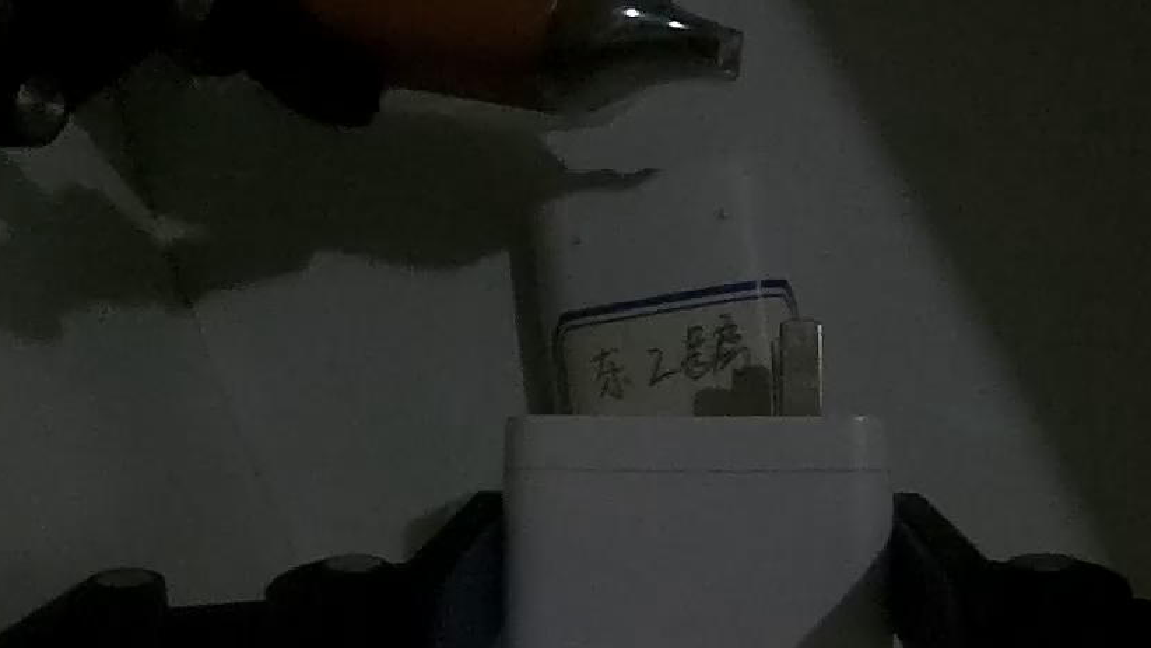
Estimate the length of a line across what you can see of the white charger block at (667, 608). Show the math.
Physical size ≈ 4.3 cm
Edges: (506, 608), (885, 608)
Size in the image = 885 - 506 = 379 px
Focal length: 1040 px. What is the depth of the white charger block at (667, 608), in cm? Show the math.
Depth = focal length · physical size / size in the image = 1040 · 4.3 / 379 = 11.8 cm
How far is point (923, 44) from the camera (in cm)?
19.1
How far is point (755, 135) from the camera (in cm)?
19.3
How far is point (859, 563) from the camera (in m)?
0.113
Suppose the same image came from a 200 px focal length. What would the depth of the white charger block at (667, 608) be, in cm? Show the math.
Depth = focal length · physical size / size in the image = 200 · 4.3 / 379 = 2.3 cm
